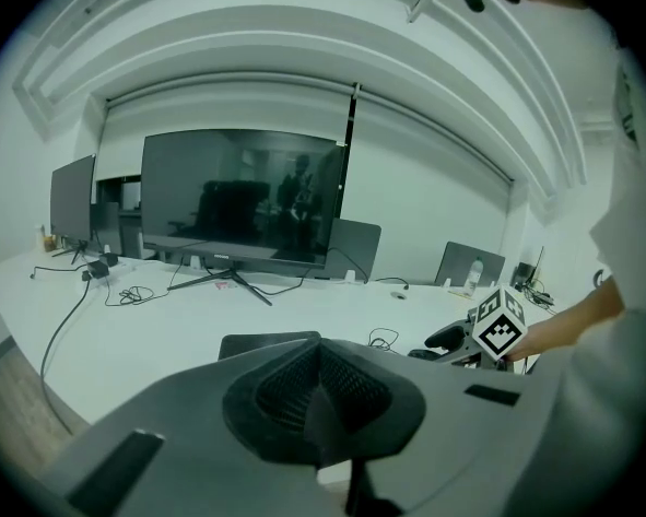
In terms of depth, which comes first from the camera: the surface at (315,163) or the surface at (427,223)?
The surface at (315,163).
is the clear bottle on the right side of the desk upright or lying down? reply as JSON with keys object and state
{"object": "clear bottle", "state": "upright"}
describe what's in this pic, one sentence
A fisheye view of a white desk with monitors and loose cables, with a gripper in the foreground and a person's arm at the right next to a cube covered in black and white markers.
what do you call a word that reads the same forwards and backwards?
a palindrome
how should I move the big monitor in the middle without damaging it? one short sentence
Unplug its cables first, then lift it with both hands by the frame and stand without pressing on the screen.
